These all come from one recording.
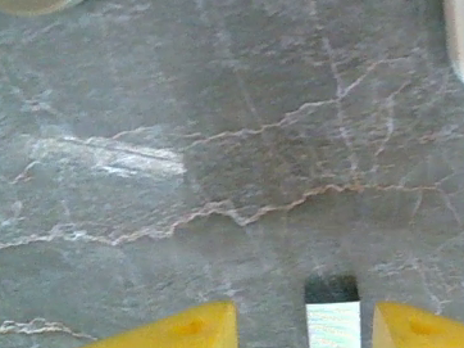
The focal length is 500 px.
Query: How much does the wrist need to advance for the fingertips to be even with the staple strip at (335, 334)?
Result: 1.5 cm
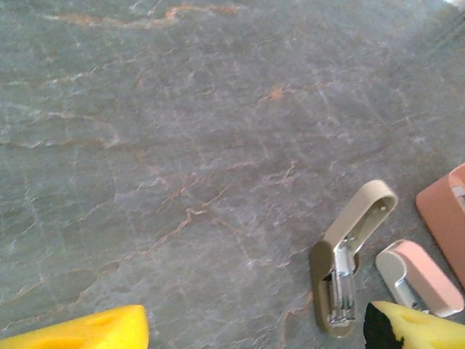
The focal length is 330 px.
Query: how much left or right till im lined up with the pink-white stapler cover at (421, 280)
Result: Right 12.8 cm
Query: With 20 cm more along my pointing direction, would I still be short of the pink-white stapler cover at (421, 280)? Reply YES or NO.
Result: NO
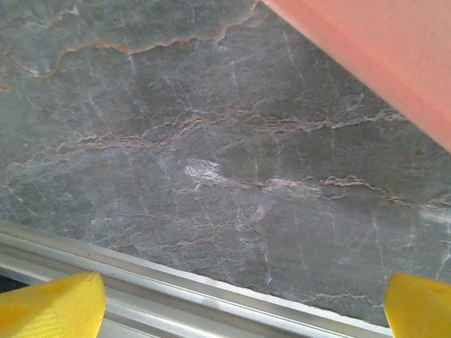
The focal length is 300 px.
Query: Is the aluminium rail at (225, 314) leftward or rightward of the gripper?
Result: Left
